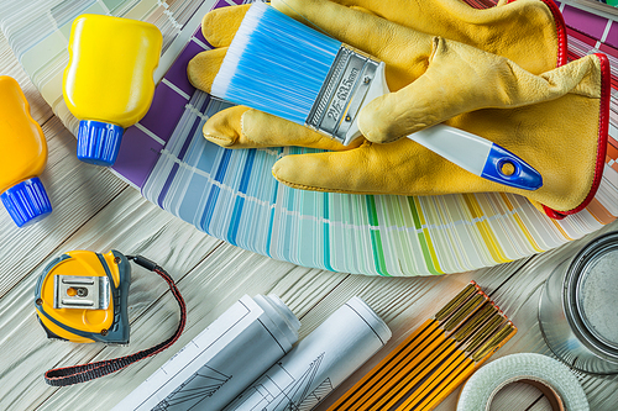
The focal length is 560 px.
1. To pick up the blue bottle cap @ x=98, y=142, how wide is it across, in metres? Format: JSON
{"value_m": 0.048}
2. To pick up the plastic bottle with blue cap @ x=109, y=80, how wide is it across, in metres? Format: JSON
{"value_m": 0.089}
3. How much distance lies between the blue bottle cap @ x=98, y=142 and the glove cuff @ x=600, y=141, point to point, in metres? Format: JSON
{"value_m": 0.480}
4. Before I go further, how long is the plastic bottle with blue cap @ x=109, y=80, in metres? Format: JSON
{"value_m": 0.145}
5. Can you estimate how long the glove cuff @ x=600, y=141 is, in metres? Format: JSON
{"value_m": 0.149}
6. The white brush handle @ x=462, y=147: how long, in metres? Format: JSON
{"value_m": 0.172}
